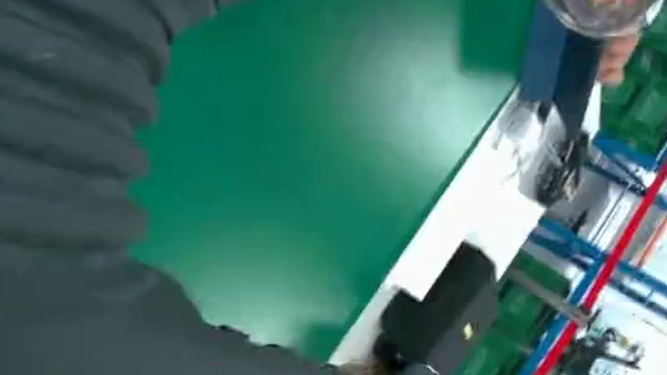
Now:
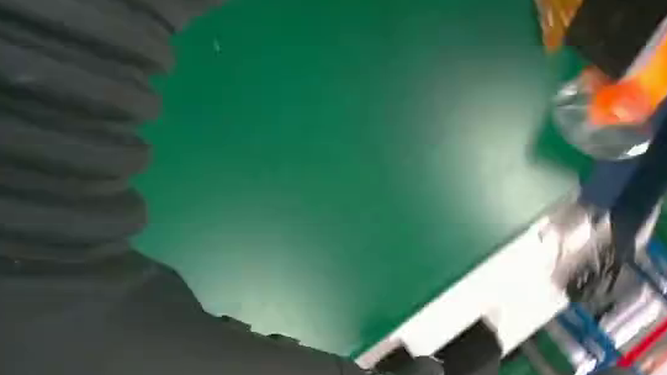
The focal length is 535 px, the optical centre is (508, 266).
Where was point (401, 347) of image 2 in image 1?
[399, 292]
